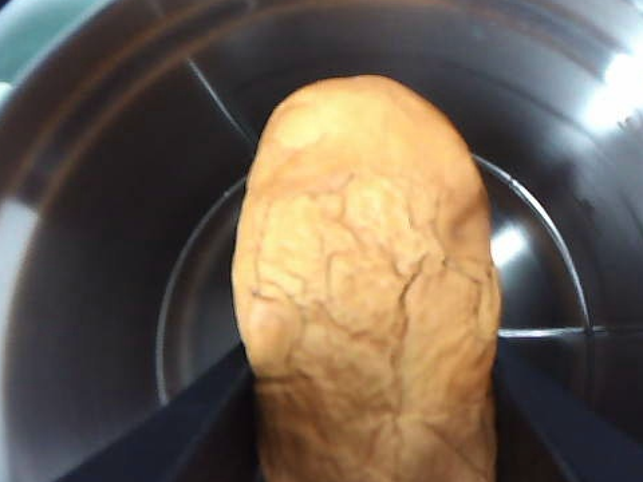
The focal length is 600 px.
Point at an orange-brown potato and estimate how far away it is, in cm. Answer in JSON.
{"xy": [366, 301], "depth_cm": 9.8}
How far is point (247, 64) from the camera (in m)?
0.14
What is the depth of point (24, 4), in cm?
13.6
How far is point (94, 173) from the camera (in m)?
0.13
